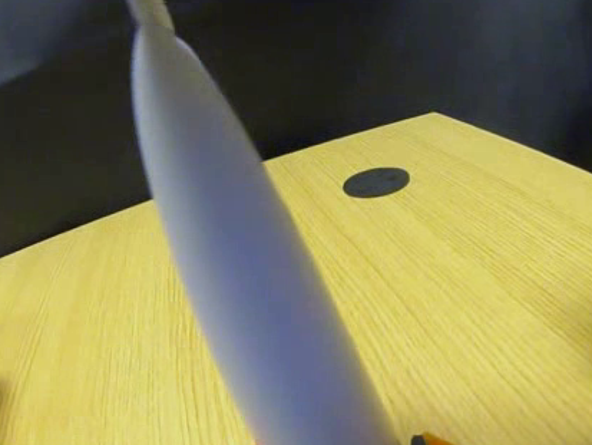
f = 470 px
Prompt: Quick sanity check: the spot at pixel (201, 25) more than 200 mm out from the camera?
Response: yes

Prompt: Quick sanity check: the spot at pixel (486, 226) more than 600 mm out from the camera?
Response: no

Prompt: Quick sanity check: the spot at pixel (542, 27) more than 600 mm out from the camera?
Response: no

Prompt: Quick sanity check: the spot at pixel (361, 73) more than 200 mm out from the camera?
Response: yes

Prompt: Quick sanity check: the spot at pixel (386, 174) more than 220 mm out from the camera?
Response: yes

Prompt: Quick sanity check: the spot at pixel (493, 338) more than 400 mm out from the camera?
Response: no

